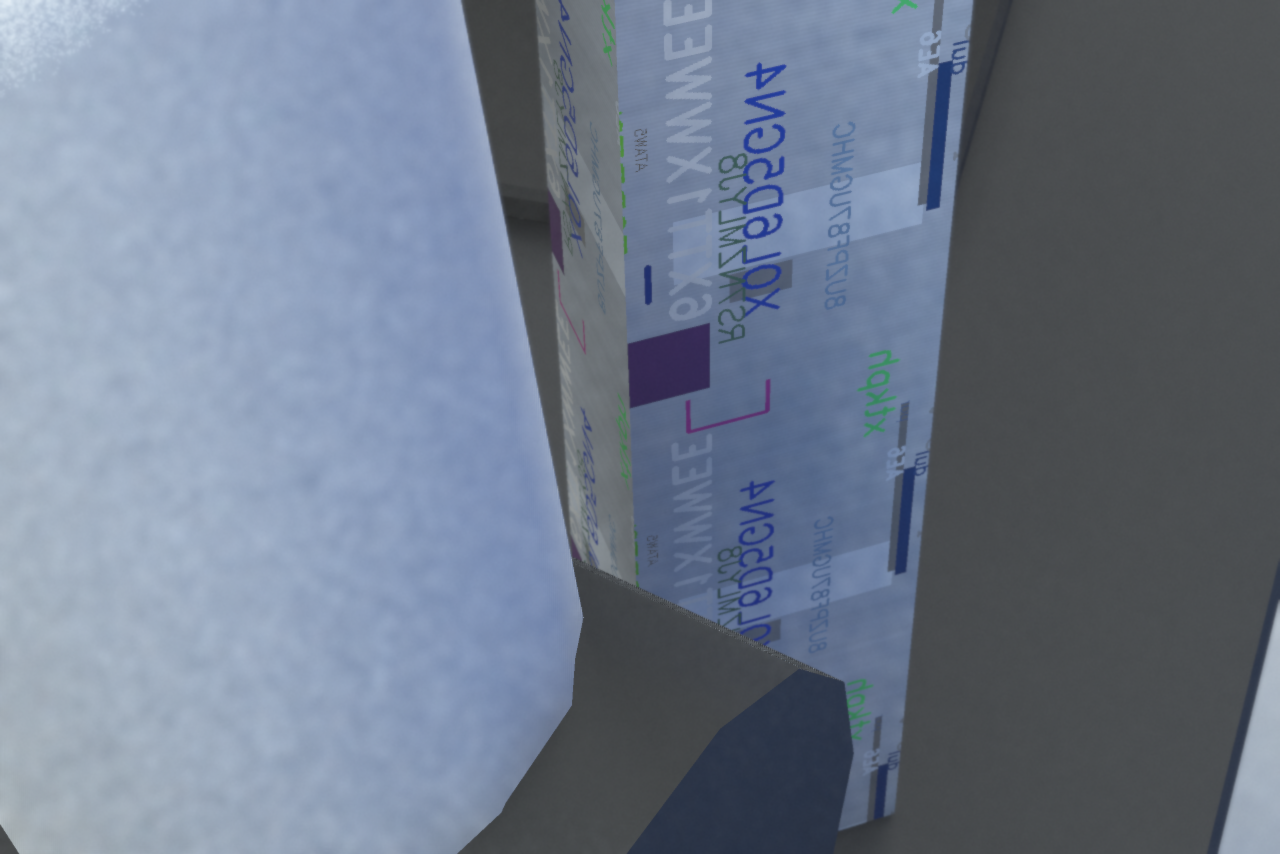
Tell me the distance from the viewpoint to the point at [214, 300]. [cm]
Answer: 16.3
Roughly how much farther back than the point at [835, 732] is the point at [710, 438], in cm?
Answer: 4.6
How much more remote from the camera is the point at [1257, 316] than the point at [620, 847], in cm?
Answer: 27.4
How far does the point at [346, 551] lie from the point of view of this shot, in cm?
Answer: 19.1
